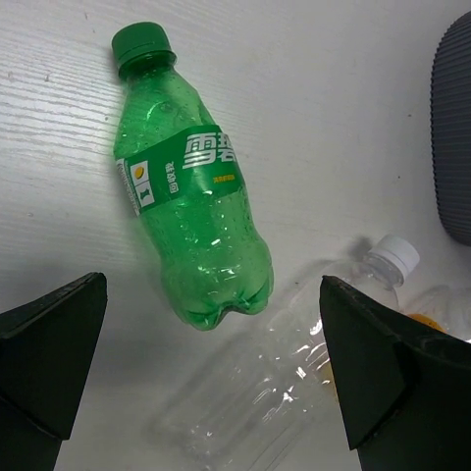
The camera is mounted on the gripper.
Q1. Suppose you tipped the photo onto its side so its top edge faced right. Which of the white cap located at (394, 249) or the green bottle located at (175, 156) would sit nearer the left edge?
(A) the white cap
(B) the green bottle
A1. A

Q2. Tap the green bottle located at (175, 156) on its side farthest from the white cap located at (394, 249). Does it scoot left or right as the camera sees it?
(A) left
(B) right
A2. B

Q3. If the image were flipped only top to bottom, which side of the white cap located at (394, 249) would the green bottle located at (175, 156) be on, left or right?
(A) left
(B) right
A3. A

